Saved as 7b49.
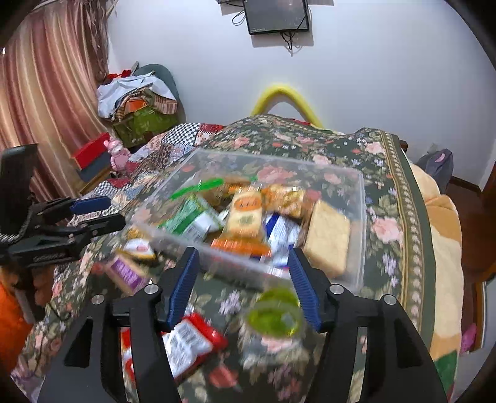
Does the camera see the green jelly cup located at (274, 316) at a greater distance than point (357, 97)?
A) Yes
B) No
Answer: B
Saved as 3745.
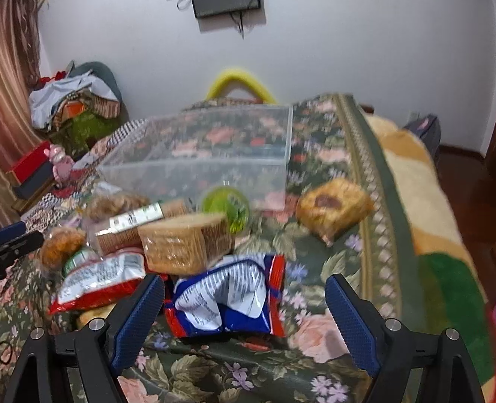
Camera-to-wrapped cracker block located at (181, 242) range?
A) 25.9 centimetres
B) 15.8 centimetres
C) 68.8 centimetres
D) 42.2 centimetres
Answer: B
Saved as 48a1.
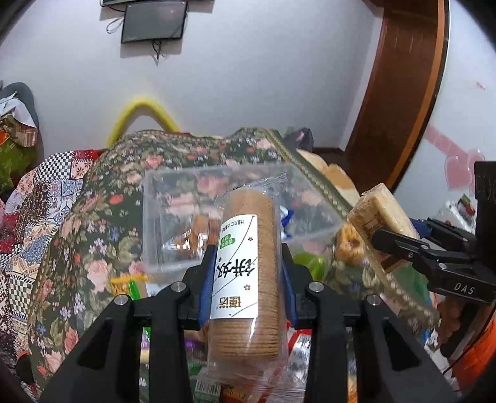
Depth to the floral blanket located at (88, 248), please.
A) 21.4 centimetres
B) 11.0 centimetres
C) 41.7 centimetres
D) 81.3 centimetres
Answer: A
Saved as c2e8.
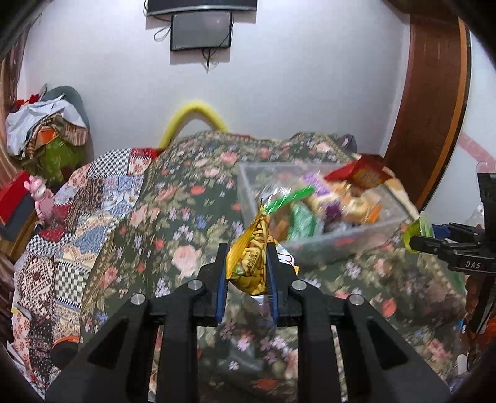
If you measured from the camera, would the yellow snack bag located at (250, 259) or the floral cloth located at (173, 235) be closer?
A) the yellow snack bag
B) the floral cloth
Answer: A
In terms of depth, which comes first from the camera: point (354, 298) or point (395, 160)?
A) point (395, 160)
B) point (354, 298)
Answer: B
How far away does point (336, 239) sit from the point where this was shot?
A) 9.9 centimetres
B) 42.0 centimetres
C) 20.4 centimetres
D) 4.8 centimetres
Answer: C
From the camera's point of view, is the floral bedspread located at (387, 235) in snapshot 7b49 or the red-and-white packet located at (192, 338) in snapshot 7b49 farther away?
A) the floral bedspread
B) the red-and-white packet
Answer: A
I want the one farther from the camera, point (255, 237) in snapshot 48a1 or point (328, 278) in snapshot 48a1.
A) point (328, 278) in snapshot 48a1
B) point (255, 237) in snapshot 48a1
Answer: A
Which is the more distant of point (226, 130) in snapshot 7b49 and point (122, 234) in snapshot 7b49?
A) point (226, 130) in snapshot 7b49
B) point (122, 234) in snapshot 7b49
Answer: A
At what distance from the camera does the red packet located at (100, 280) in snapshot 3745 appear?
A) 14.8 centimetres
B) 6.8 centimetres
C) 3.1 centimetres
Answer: A
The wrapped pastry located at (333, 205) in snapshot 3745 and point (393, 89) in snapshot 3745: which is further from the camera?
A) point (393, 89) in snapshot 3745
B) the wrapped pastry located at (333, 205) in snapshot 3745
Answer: A
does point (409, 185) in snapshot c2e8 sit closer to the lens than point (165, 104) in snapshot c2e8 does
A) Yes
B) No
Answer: B
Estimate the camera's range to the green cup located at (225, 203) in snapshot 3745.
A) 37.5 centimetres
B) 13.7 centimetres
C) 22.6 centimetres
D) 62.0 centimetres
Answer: C
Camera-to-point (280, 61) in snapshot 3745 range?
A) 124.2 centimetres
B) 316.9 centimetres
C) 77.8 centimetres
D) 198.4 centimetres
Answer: A
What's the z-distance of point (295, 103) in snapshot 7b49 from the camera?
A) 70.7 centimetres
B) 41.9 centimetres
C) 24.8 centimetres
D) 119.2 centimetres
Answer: D
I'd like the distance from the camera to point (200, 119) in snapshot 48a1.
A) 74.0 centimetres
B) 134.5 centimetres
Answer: B
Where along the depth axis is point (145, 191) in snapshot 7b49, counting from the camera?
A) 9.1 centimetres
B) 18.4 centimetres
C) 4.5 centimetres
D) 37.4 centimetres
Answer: D
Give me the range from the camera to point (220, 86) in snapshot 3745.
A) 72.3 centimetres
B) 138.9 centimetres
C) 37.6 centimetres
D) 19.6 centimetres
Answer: B
